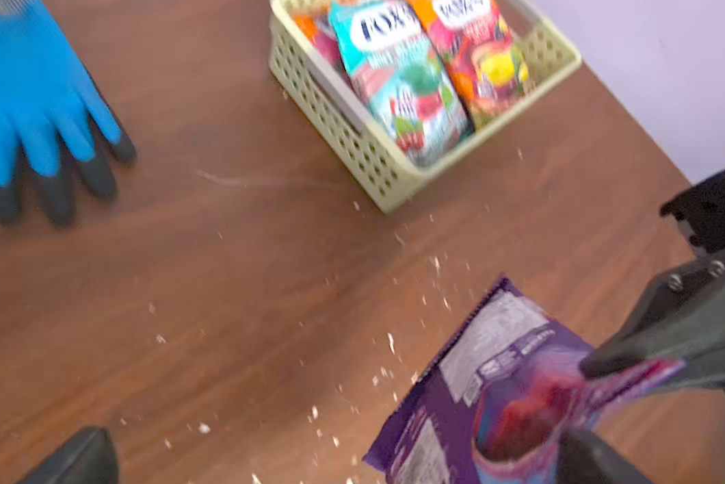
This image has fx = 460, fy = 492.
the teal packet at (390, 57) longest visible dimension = 6.1 inches
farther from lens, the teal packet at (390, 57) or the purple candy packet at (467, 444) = the teal packet
